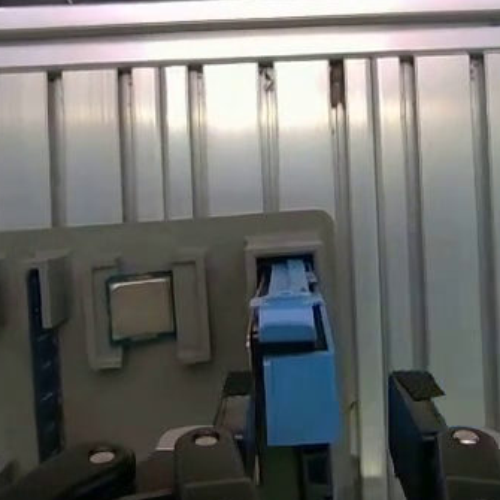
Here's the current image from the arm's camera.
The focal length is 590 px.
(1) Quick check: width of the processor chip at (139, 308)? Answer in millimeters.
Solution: 33 mm
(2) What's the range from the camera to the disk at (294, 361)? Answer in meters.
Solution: 0.173 m
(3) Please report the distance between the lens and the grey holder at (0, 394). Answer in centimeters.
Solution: 32.2 cm
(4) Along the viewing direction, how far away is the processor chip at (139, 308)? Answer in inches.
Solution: 12.4 in
